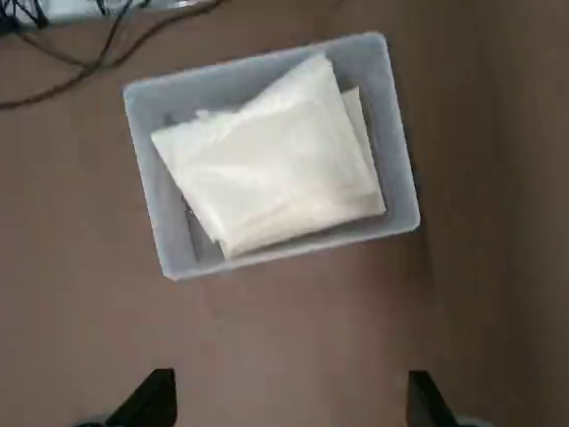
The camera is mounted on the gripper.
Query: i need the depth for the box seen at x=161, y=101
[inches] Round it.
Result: 21 inches
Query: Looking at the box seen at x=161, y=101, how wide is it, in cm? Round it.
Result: 33 centimetres
